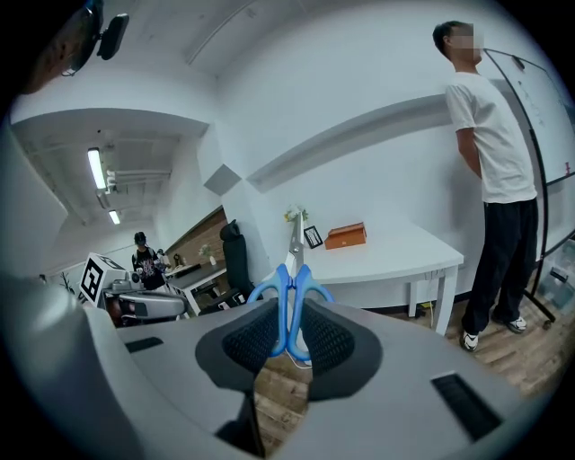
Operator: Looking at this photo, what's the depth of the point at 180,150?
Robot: It's 219.3 cm away.
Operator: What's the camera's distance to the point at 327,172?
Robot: 111.3 cm or so.
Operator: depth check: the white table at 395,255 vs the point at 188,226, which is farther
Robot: Probably the point at 188,226.
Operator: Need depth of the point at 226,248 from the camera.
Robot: 153.2 cm or so.
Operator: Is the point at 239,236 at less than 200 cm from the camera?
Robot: yes
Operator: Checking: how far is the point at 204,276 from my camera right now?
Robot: Approximately 153.2 cm.
